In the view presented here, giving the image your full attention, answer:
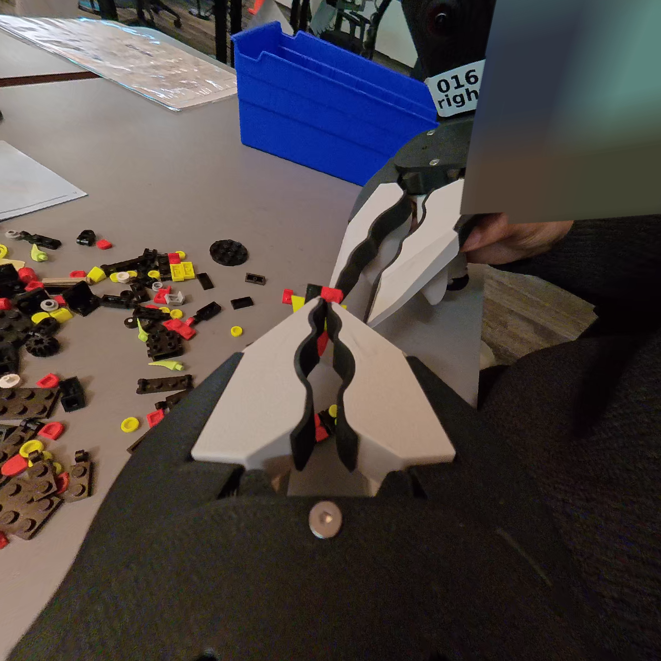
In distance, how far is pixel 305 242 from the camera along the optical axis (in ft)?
0.95

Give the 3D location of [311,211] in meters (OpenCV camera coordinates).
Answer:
(-0.022, -0.142, 0.330)

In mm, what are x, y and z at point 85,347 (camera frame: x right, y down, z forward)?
(-150, 11, 170)

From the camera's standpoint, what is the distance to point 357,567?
0.146 ft

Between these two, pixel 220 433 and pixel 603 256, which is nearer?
pixel 220 433

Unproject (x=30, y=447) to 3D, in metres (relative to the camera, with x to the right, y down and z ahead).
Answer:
(-0.144, 0.056, 0.133)

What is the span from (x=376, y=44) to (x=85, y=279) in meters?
6.97

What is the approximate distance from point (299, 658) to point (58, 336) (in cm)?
21.3

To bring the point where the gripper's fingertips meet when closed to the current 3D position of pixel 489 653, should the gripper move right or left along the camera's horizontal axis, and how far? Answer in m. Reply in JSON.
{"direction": "right", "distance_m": 0.021}

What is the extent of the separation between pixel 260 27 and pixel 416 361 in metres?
0.49

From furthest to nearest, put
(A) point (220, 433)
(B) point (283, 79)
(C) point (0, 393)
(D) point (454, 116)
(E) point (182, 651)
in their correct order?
(B) point (283, 79) > (D) point (454, 116) > (C) point (0, 393) > (A) point (220, 433) > (E) point (182, 651)

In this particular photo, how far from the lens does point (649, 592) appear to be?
0.11 metres

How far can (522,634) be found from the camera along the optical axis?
0.126 feet

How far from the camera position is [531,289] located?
1835 millimetres

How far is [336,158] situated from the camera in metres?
0.38

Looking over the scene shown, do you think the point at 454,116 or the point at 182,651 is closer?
the point at 182,651

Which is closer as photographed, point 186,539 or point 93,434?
point 186,539

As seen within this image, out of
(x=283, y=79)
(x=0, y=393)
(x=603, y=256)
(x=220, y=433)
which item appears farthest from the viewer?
(x=283, y=79)

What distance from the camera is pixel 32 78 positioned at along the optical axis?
0.33 metres

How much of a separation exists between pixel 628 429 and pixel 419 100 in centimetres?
54.0

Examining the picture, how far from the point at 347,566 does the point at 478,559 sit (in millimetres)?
21

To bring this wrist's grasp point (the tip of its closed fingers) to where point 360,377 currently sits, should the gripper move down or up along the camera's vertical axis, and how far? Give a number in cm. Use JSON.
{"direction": "down", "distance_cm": 2.9}

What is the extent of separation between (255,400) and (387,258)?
151mm

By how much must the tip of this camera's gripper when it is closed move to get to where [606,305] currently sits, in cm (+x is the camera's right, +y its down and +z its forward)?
(28.7, -1.1, 13.5)

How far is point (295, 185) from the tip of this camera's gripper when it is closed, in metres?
0.27

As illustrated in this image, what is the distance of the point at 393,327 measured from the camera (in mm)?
254

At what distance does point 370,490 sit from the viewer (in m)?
0.16
